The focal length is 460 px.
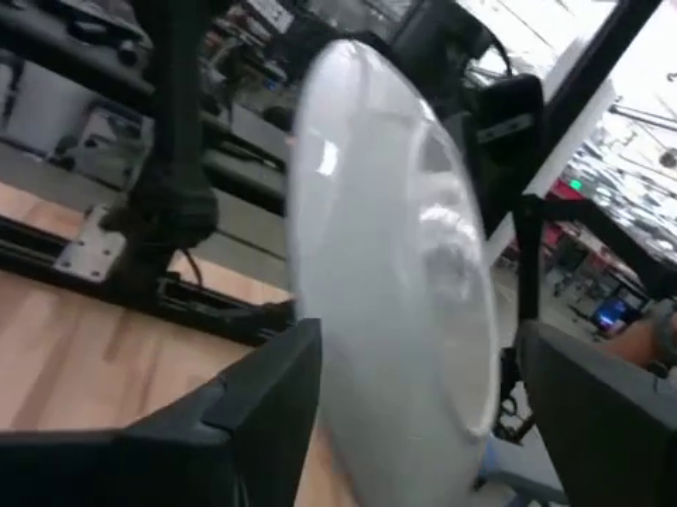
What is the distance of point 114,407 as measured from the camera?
43.8cm

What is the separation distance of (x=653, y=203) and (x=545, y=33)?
2.13 meters

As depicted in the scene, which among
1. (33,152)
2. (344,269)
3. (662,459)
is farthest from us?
(33,152)

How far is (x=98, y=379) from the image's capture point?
0.46 meters

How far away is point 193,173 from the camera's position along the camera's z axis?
532 mm

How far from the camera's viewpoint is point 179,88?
52.5 cm

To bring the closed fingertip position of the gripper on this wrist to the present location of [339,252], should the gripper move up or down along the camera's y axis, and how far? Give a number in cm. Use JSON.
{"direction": "up", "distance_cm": 2.0}

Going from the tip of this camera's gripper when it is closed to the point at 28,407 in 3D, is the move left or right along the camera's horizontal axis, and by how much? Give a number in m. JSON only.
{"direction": "left", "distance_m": 0.275}

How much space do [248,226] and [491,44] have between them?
9.177 ft

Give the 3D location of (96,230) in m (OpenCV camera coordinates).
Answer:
(-0.304, -0.029, 0.605)

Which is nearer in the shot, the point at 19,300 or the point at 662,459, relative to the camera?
the point at 662,459

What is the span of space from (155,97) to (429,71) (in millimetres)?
322

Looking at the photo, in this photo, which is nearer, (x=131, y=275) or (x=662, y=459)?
(x=662, y=459)

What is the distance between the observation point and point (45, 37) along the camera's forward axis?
811 millimetres

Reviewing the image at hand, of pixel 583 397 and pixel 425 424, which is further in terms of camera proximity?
pixel 425 424

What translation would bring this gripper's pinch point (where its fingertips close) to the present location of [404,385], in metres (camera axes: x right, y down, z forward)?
(-0.001, 0.018, 0.022)

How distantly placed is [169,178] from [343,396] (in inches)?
17.58

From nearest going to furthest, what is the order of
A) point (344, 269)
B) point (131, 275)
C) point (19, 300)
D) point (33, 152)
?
point (344, 269)
point (19, 300)
point (131, 275)
point (33, 152)

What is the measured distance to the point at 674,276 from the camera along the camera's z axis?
0.54 metres

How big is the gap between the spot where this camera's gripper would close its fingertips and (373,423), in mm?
37

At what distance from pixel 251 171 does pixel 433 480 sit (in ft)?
3.20

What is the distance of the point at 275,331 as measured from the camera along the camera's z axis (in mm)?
645

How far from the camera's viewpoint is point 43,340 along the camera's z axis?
0.46 metres

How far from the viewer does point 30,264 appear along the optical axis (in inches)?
20.45

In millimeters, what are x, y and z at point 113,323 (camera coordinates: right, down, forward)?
(-247, 77, 526)

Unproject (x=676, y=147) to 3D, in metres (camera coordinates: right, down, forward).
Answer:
(3.050, -0.965, 3.839)

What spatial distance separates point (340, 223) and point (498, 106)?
0.24m
